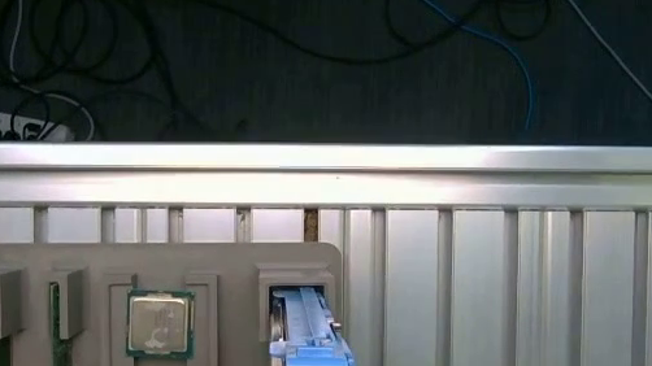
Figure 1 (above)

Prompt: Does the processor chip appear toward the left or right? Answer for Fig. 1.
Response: left

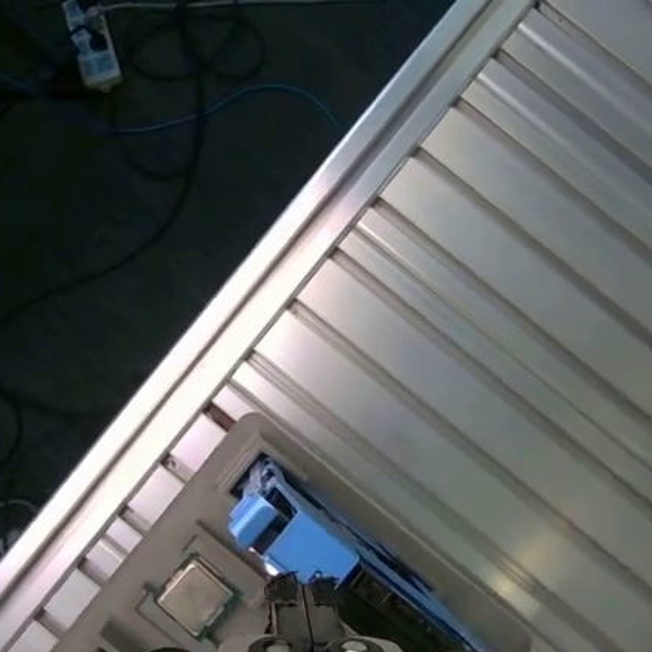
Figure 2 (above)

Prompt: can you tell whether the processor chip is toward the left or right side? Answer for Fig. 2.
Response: left

